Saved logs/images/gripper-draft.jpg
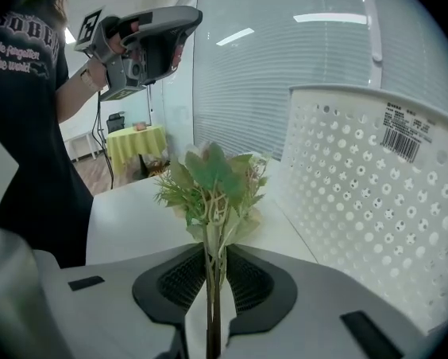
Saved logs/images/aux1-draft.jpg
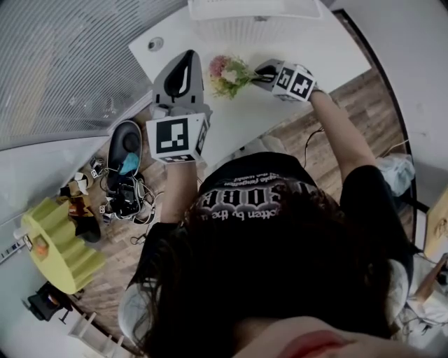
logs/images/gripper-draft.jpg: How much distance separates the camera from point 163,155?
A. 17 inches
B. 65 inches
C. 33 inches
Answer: B
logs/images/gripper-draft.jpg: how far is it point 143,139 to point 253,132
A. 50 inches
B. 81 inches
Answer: A
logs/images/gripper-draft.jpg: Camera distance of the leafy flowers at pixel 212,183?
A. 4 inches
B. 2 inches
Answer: A
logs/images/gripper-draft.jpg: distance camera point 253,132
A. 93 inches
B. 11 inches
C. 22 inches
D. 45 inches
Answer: C
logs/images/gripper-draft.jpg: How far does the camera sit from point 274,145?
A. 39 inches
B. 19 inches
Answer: B
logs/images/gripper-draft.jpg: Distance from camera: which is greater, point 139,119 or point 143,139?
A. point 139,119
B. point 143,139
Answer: A
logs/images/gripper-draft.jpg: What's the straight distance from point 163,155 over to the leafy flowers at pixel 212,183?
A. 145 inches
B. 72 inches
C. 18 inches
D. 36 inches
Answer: B
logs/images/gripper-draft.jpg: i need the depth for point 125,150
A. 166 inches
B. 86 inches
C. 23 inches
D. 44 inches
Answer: D
